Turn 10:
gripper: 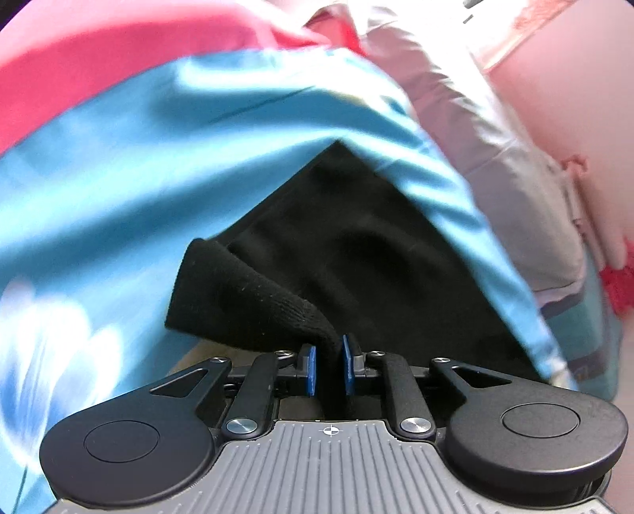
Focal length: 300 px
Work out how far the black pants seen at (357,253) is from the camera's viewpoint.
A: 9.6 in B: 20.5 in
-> A
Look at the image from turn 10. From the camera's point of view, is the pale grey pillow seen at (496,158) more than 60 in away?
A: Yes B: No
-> B
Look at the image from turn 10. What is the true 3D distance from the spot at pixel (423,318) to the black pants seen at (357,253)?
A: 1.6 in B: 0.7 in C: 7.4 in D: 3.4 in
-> D
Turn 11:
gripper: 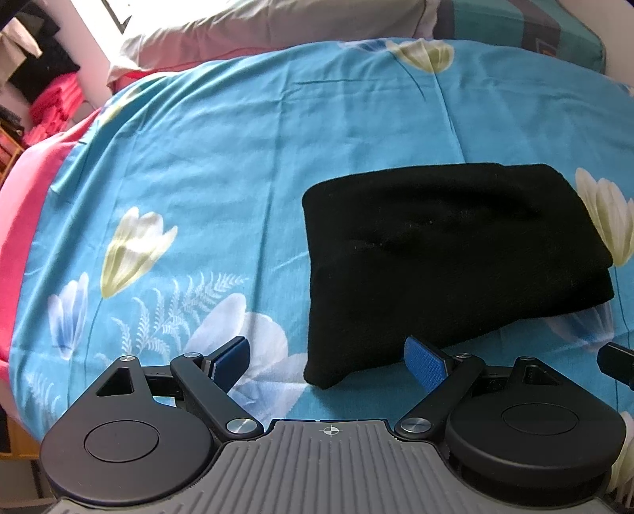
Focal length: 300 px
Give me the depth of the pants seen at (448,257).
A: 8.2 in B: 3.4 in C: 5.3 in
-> A
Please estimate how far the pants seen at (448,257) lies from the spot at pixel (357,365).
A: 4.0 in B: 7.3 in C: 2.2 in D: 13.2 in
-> A
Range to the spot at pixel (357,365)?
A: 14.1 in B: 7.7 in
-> B
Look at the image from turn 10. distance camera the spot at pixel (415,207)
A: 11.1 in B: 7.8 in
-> A
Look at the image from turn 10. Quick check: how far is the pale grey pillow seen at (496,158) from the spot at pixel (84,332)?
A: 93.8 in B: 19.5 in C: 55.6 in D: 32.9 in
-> D
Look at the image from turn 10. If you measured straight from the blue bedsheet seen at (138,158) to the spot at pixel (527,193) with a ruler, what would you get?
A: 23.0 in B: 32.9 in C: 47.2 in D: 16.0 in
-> B
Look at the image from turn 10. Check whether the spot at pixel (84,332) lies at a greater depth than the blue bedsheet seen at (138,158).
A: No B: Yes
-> A
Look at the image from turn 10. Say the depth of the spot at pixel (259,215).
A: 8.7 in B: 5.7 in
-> A
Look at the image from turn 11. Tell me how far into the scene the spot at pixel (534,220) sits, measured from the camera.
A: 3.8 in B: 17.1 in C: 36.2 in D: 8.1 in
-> D
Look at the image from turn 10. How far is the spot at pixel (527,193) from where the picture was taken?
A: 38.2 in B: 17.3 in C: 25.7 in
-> C
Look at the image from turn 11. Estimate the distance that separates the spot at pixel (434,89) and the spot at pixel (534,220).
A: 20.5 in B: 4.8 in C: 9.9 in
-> C
